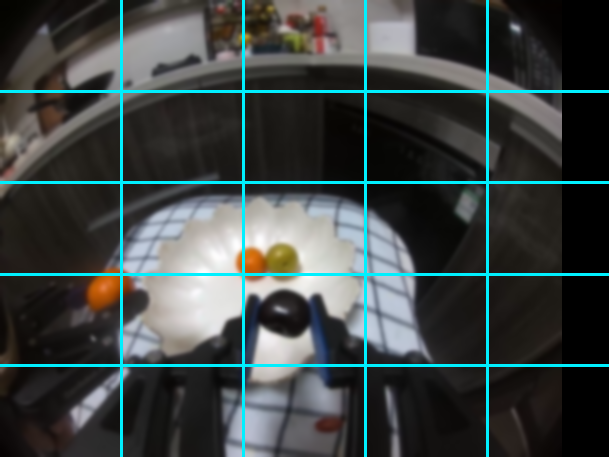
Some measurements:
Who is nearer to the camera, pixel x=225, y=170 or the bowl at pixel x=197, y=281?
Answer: bowl at pixel x=197, y=281
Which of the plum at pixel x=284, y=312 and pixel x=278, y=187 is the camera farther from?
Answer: pixel x=278, y=187
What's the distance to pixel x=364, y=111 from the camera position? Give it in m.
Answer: 0.483
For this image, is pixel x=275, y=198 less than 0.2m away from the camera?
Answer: nope
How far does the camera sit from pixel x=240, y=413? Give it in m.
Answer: 0.186
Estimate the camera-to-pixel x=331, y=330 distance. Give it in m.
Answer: 0.083
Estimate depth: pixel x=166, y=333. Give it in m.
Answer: 0.214
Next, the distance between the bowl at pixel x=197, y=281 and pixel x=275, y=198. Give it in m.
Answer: 0.246
